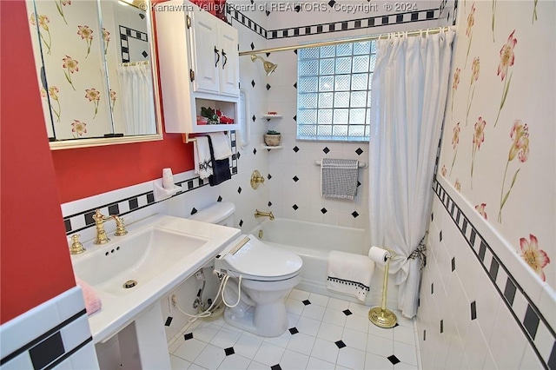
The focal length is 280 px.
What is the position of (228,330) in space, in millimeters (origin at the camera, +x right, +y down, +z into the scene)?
(-347, 1010, 1917)

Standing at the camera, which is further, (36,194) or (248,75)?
(248,75)

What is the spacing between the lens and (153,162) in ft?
5.10

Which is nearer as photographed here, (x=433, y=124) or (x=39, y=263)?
(x=39, y=263)

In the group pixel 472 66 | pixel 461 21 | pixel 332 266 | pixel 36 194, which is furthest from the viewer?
pixel 332 266

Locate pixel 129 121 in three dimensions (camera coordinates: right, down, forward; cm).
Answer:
(-73, -31, 136)

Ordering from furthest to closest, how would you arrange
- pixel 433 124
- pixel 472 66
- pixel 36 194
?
pixel 433 124 → pixel 472 66 → pixel 36 194

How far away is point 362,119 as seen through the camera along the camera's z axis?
8.39 feet

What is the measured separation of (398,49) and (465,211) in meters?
1.26

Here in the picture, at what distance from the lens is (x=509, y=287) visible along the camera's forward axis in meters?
0.69

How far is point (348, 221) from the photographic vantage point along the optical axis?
2748 mm

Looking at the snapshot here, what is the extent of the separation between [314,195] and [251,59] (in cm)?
141

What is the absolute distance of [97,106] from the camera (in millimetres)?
1207

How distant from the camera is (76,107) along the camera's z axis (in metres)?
1.13

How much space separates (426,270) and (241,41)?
7.27 feet

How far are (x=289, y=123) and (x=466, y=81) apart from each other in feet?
5.49

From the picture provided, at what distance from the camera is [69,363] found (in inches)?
20.8

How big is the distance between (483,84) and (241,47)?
1.84m

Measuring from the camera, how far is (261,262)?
1.77m

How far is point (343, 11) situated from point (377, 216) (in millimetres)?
1782

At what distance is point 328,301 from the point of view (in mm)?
2213

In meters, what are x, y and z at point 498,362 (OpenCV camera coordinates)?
(0.57, 0.46, 0.72)

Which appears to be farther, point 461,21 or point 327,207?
point 327,207
